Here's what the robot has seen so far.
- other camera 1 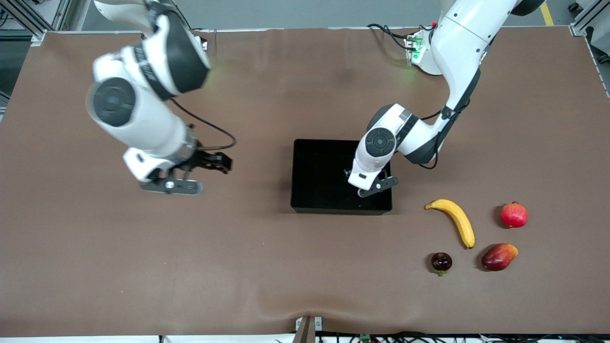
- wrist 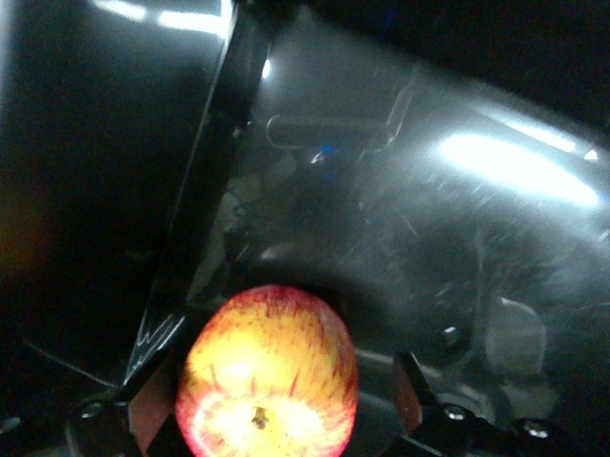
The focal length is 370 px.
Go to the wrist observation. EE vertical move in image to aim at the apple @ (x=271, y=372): Up
